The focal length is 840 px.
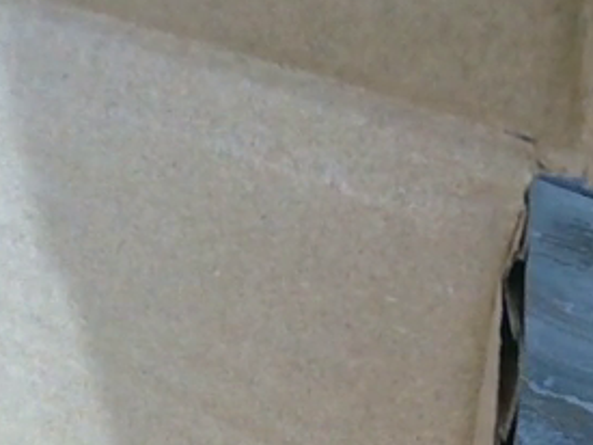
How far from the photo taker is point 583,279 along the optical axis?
0.342m

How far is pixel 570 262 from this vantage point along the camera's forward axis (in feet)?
1.150

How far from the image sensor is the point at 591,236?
0.360 meters

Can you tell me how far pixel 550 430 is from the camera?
29.2 centimetres
